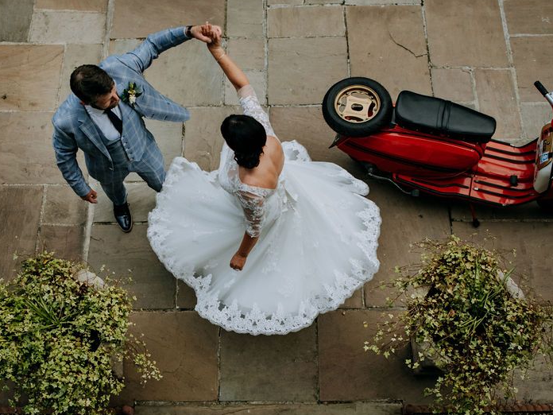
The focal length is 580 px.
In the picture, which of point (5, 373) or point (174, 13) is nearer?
point (5, 373)

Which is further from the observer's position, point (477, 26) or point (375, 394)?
point (477, 26)

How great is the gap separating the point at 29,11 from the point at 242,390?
358cm

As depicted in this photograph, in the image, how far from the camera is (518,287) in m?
3.64

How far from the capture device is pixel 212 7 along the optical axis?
4.86 meters

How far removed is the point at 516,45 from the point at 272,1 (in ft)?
6.64

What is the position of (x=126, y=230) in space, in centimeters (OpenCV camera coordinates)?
(-109, 16, 420)

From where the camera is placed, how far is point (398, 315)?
3992mm

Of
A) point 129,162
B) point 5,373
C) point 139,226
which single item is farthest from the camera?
point 139,226

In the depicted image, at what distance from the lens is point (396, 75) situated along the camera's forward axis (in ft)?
15.3

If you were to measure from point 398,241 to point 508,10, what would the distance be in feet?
7.37

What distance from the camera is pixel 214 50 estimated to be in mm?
3168

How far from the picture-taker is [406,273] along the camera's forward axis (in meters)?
4.03

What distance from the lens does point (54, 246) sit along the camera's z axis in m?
4.21

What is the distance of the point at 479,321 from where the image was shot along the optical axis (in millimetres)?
3001

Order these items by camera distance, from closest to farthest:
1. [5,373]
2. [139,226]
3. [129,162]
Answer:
[5,373] < [129,162] < [139,226]

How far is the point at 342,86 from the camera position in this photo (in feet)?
12.5

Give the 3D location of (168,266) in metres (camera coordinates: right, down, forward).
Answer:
(-0.70, 0.38, 3.80)

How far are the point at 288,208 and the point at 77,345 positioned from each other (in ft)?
4.48

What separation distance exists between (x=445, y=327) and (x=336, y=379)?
106 centimetres

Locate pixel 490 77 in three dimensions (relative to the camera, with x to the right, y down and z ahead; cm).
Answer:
(169, -103, 463)

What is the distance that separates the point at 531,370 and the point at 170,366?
93.6 inches

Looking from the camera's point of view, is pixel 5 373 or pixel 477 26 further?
pixel 477 26
